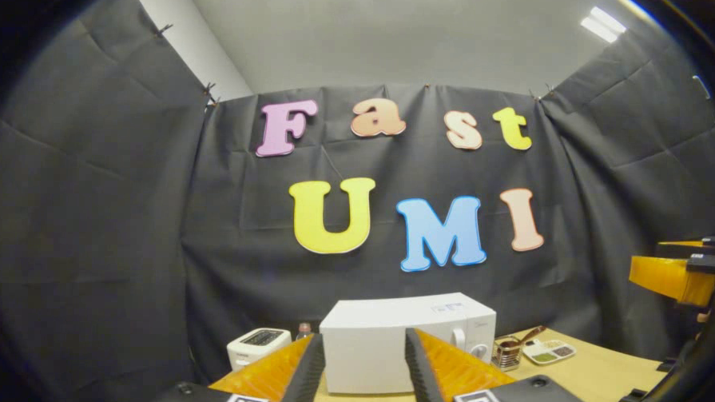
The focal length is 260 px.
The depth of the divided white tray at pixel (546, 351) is 54.6 centimetres.
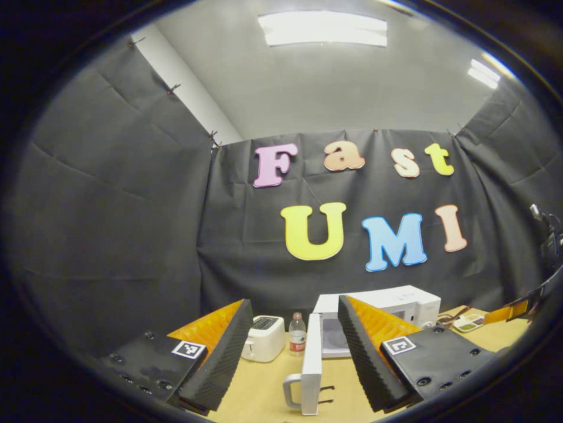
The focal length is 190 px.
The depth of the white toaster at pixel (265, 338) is 50.9 centimetres.
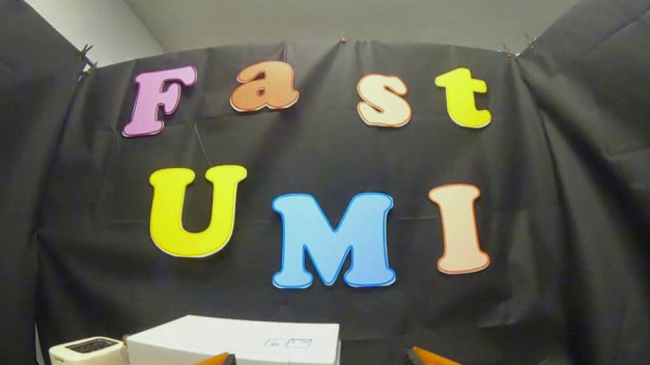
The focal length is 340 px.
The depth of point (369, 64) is 114.2 centimetres.
